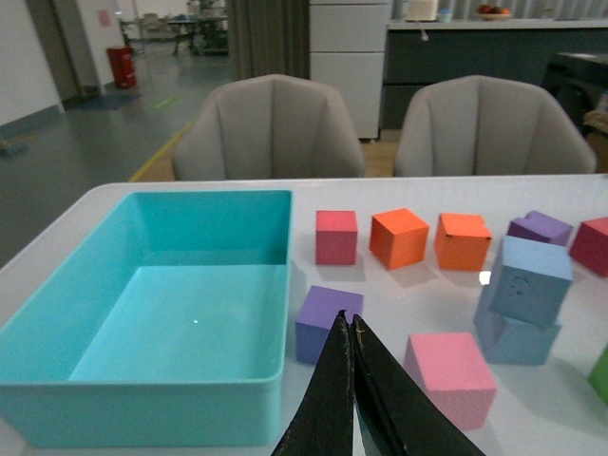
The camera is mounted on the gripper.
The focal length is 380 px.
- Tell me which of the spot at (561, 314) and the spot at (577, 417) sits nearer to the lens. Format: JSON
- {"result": "spot at (577, 417)"}
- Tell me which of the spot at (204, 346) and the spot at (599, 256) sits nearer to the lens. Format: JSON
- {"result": "spot at (204, 346)"}
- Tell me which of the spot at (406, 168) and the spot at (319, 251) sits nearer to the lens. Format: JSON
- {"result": "spot at (319, 251)"}
